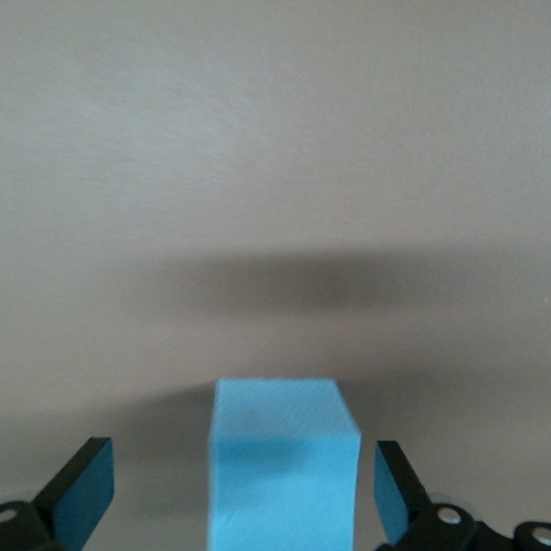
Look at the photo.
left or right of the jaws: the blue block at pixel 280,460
Hmm, right.

